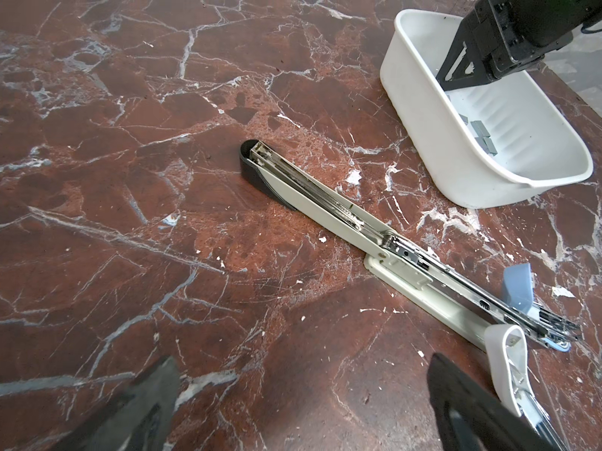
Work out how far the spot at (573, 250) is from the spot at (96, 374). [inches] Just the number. 18.3
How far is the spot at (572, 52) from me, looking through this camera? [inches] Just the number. 20.7
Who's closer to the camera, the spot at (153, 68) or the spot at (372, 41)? spot at (153, 68)
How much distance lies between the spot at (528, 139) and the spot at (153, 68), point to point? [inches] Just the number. 17.1
